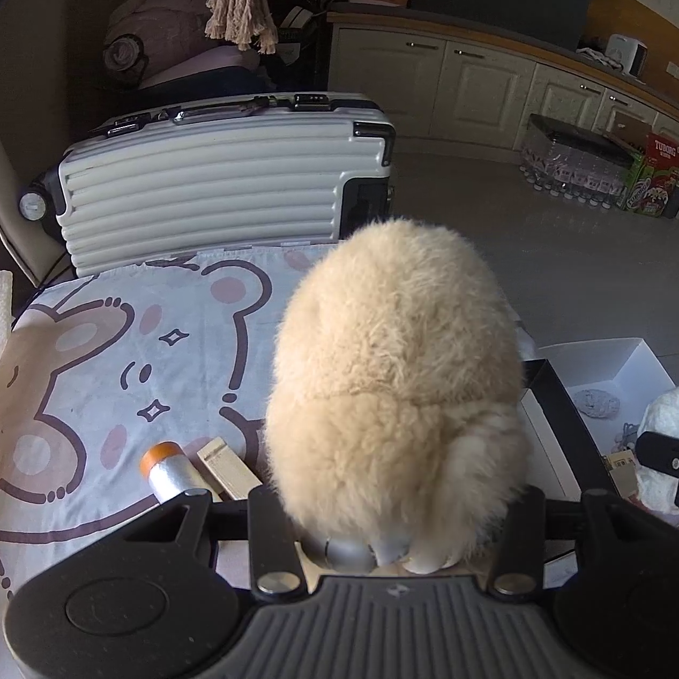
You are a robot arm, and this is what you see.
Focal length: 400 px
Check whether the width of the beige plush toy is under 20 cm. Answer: yes
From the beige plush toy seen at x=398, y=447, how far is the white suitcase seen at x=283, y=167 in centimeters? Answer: 48.8 cm
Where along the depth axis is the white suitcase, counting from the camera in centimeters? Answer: 45.5 cm
